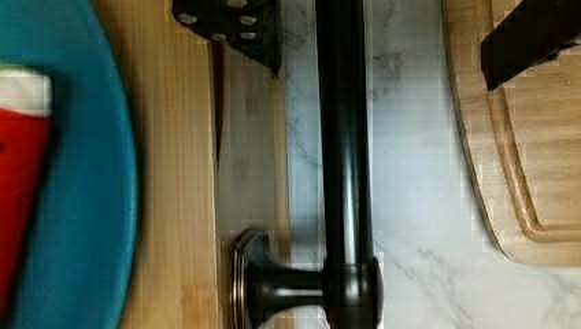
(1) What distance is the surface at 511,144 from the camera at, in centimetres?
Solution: approximately 24.2 cm
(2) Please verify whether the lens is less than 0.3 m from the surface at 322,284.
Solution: yes
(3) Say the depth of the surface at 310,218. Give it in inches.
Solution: approximately 11.1 in
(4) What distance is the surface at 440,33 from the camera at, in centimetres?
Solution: approximately 26.3 cm
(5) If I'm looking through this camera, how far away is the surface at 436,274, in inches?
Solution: approximately 10.5 in
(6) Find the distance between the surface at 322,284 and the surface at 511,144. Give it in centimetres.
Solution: approximately 13.8 cm
